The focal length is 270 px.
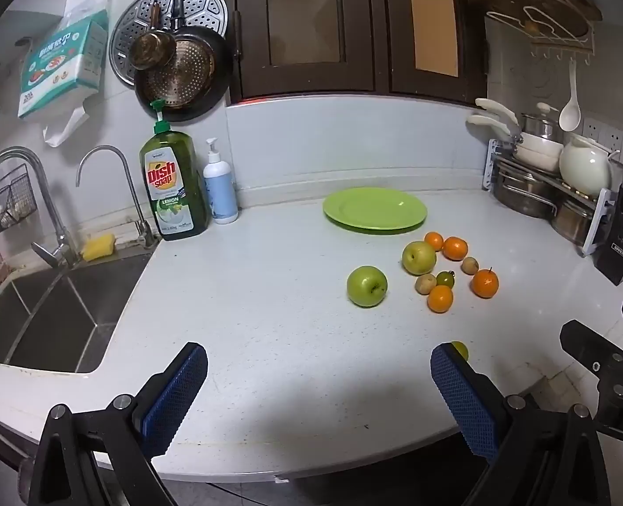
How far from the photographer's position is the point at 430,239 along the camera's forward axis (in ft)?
1.395

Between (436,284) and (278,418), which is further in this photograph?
(436,284)

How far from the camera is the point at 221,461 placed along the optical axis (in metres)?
0.172

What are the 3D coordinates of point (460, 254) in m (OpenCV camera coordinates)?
(0.240, 0.000, 0.388)

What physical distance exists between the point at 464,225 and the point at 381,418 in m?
0.464

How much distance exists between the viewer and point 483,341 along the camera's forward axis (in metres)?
0.262

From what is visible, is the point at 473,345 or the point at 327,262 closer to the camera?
the point at 473,345

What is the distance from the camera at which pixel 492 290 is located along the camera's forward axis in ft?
1.009

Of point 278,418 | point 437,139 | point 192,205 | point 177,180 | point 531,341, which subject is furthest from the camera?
point 437,139

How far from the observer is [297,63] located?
21.99 inches

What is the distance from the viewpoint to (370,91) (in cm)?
61.3

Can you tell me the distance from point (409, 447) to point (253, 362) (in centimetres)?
18.1

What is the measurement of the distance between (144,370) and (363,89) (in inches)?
29.43

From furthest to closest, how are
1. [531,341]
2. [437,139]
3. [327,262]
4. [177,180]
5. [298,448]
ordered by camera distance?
[437,139]
[177,180]
[327,262]
[531,341]
[298,448]

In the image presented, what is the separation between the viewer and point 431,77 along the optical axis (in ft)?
1.959

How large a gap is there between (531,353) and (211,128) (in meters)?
0.715

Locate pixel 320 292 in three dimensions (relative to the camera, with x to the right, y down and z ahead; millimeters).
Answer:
(13, 53, 363)

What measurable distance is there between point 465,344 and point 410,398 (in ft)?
0.332

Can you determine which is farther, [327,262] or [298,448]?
[327,262]

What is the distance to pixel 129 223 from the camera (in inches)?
23.24

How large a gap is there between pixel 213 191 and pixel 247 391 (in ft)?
1.378

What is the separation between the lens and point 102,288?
0.546m

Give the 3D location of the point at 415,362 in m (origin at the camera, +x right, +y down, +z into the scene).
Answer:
(0.110, 0.115, 0.253)
